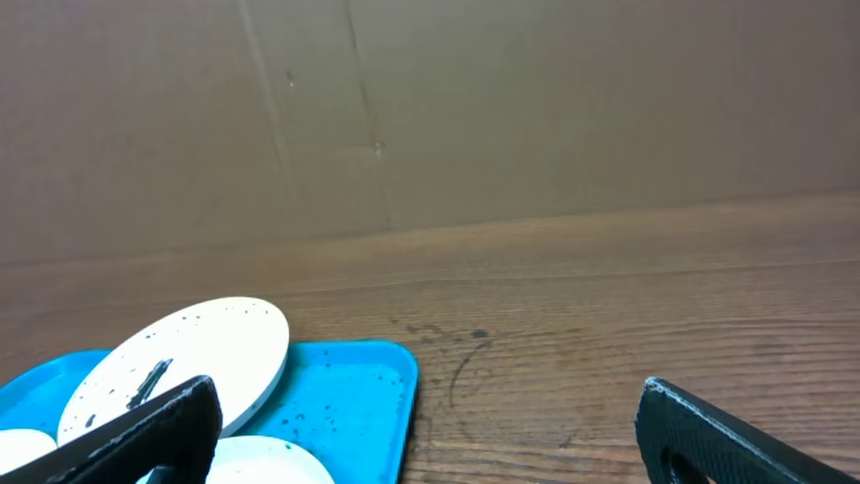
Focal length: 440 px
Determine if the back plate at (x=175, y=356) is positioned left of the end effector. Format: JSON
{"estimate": true}

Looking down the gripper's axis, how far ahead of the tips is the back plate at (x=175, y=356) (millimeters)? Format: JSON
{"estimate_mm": 260}

